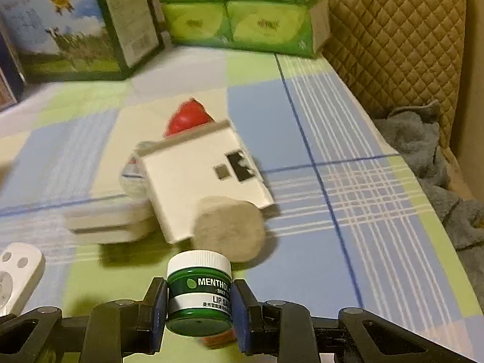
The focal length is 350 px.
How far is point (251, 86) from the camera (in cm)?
43.3
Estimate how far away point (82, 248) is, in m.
0.301
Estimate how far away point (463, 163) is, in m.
0.741
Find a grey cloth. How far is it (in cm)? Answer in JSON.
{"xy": [450, 198], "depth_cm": 51.2}
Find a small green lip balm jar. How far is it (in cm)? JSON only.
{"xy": [199, 295], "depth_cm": 12.8}
